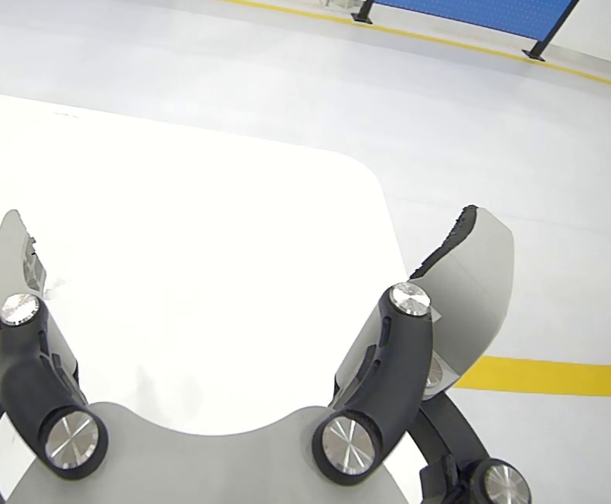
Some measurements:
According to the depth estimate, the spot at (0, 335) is 7.2 cm from the camera.
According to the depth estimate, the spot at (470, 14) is 275.1 cm from the camera.
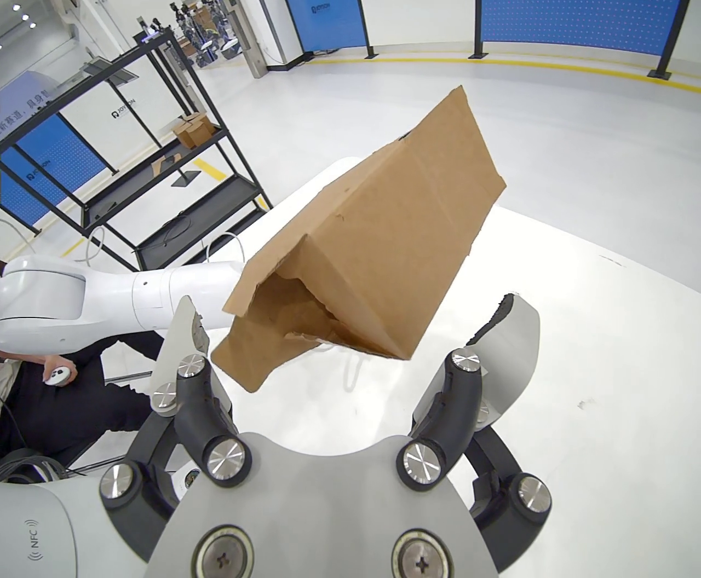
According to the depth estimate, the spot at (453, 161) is 14.7 cm from the camera.
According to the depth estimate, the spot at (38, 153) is 311.2 cm from the camera.
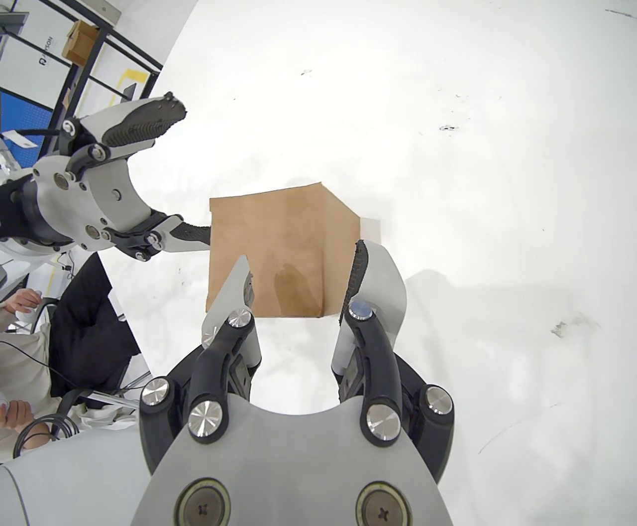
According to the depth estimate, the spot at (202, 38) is 40.5 cm from the camera.
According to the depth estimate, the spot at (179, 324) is 34.0 cm from the camera.
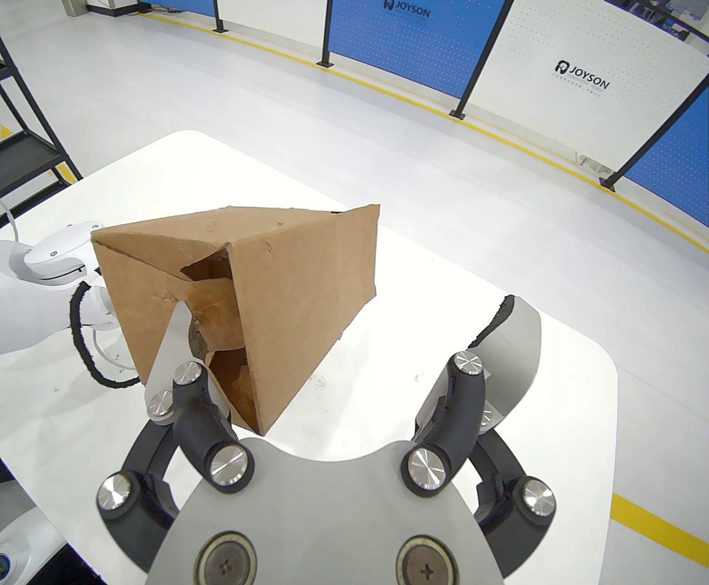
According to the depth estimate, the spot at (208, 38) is 272.8 cm from the camera.
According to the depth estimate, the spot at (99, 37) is 256.7 cm from the camera.
